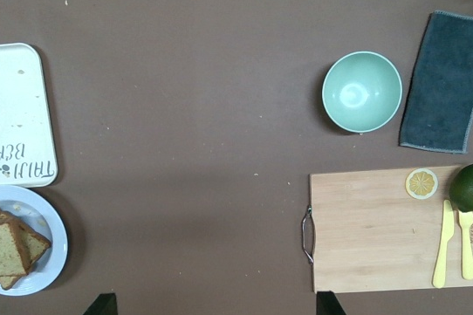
- Is the lemon slice at [421, 182] small enough across to fit a 4.4 cm opening?
- No
- Find the distance between the lemon slice at [421, 182] and the camera. A rough figure will do. Tell me briefly.
- That's 62 cm.
- how far away is the round plate at [23, 203] from the camera in this shot
A rough figure will do. Tell me briefly.
- 64 cm, roughly.
